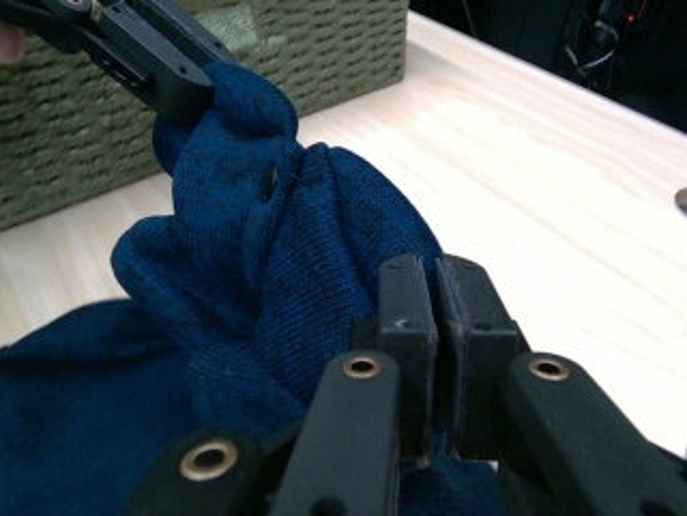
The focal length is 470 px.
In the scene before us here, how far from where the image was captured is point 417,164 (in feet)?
1.197

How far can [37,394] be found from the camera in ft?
0.777

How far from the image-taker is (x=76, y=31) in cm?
15.9

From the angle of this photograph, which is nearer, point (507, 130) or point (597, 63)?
point (507, 130)

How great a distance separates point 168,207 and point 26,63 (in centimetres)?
11.2

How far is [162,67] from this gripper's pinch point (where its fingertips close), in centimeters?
12.0

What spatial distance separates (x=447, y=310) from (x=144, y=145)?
0.323m

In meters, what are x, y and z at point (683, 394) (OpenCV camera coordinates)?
(0.176, 0.071, 0.226)

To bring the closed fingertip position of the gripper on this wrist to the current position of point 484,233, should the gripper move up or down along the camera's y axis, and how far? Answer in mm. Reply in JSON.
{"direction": "up", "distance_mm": 23}

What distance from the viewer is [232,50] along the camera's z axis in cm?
34.8

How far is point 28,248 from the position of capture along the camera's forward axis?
0.319 metres

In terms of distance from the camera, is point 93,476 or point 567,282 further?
point 567,282

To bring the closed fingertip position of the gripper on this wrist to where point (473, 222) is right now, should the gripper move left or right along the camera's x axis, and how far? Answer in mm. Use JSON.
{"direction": "right", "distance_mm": 72}

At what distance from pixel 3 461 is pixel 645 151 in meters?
0.470

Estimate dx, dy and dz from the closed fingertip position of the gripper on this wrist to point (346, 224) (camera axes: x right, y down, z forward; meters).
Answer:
(-0.017, -0.015, 0.002)

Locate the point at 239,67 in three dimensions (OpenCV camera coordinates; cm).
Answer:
(-3.7, -6.8, 17.1)

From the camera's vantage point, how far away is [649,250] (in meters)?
0.296

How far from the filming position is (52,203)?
1.097 feet

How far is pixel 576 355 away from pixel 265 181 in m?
0.195

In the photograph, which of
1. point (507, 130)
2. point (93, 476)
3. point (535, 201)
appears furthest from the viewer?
point (507, 130)

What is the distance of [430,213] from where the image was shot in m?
0.325

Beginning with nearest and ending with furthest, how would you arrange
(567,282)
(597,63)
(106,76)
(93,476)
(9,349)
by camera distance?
(93,476) < (9,349) < (567,282) < (106,76) < (597,63)

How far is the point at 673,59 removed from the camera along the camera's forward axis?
136.4 cm

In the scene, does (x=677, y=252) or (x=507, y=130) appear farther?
(x=507, y=130)

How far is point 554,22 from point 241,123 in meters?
1.375

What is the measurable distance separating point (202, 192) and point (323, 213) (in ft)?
0.188

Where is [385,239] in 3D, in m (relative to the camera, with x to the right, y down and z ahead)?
(0.010, -0.004, 0.106)
